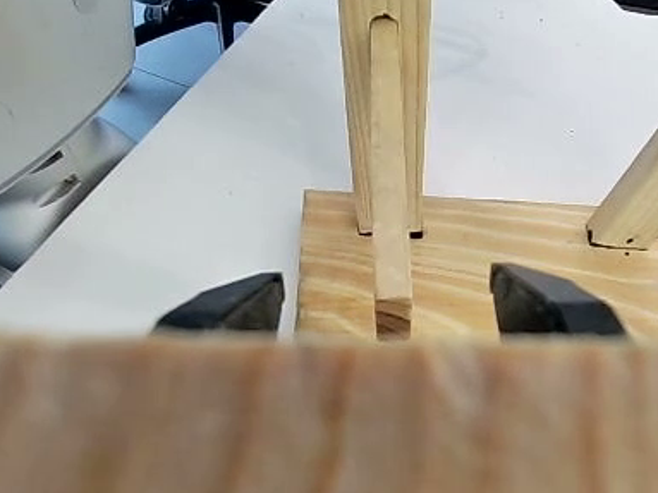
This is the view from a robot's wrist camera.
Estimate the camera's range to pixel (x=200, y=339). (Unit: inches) Roughly 2.7 inches.
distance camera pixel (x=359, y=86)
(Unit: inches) Maybe 6.6 inches.
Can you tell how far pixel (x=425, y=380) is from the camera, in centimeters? 6.3 centimeters.
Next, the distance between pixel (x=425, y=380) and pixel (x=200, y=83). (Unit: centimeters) Just about 33.5 centimeters.
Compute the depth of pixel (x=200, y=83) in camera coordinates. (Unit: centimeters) Approximately 35.9 centimeters.
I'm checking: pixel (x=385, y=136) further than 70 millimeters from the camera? Yes
